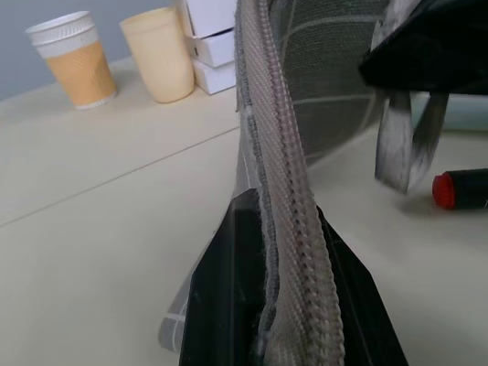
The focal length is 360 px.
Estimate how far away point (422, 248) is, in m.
0.156
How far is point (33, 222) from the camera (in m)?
0.245
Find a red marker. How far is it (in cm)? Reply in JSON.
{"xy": [480, 188], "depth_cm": 16.3}
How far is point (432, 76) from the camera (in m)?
0.098
